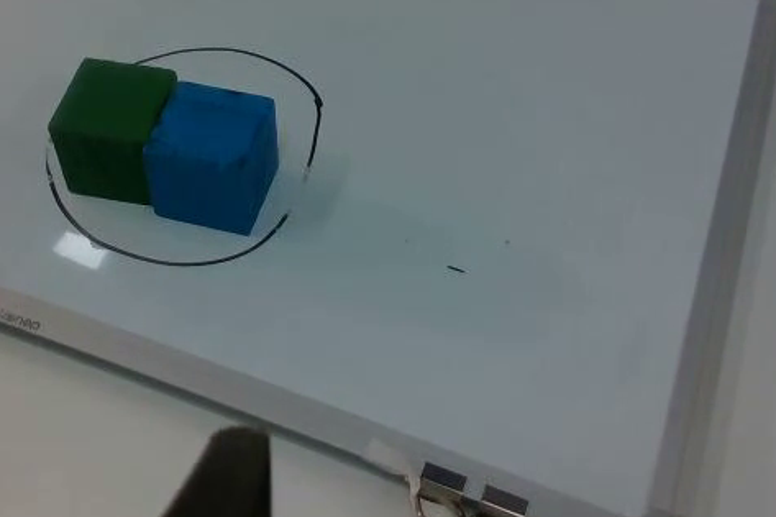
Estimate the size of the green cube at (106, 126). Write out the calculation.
Physical size ≈ 6.6 cm
Endpoints: (91, 195), (121, 65)
Apparent size = √((121 - 91)² + (195 - 65)²) = 133 px
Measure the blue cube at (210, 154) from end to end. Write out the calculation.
Physical size ≈ 6.6 cm
Endpoints: (197, 223), (224, 90)
Apparent size = √((224 - 197)² + (223 - 90)²) = 136 px
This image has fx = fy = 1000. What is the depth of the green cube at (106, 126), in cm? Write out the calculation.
Depth = focal length × physical size / apparent size = 1000 × 6.6 / 133 = 49.6 cm
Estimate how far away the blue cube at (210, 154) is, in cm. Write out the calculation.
Depth = focal length × physical size / apparent size = 1000 × 6.6 / 136 = 48.5 cm
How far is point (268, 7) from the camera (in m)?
0.609
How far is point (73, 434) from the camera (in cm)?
42.8
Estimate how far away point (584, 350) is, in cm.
44.6
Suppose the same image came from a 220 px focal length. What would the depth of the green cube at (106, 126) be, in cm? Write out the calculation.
Depth = focal length × physical size / apparent size = 220 × 6.6 / 133 = 10.9 cm
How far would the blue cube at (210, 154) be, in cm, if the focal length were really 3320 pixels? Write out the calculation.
Depth = focal length × physical size / apparent size = 3320 × 6.6 / 136 = 161.1 cm
